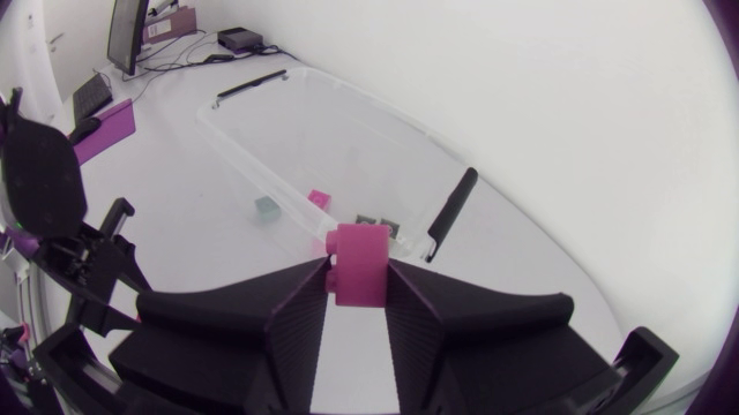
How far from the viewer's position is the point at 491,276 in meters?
0.371

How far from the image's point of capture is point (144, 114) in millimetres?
504

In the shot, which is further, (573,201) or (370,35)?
(370,35)

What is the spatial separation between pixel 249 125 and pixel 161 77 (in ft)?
2.279

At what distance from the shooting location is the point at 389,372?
0.852 feet

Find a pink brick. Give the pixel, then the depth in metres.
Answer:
(358, 265), 0.096 metres

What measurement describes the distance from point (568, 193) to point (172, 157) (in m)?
0.787

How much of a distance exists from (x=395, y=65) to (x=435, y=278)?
0.601 meters

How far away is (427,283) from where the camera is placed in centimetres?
6.6

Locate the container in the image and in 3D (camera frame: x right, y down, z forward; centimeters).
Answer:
(248, 85), at (-13.7, -13.5, 28.7)

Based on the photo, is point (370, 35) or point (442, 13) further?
point (370, 35)

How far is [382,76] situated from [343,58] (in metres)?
0.149

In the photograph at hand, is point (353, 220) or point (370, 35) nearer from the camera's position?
point (353, 220)

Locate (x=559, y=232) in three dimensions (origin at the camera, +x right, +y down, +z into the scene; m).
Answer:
(0.432, 0.082, 0.442)

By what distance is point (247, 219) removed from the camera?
0.368 metres

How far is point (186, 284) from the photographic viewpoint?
0.927 feet

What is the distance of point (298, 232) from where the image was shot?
372 mm

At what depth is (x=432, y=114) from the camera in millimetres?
565

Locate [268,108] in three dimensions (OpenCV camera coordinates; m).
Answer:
(-0.125, -0.118, 0.334)
